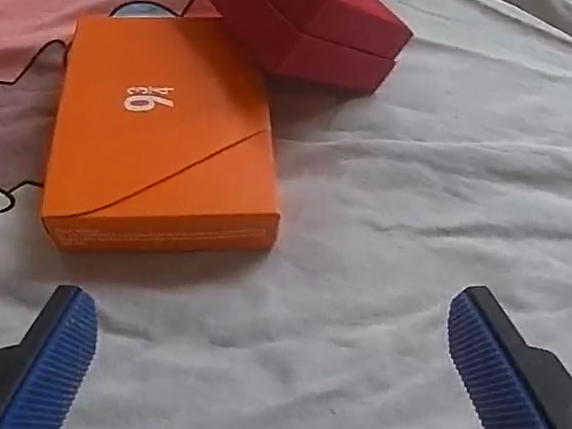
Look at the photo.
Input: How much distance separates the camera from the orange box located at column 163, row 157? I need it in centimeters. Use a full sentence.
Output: The orange box located at column 163, row 157 lies at roughly 17.8cm from the camera.
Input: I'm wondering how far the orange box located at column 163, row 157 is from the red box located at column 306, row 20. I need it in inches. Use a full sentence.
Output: The actual distance between the red box located at column 306, row 20 and the orange box located at column 163, row 157 is close to 2.6in.
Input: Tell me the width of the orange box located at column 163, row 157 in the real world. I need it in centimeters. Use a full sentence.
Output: The orange box located at column 163, row 157 is roughly 7.5cm across.
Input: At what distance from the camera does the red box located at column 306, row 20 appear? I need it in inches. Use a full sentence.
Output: The camera sees the red box located at column 306, row 20 at a depth of 7.1in.
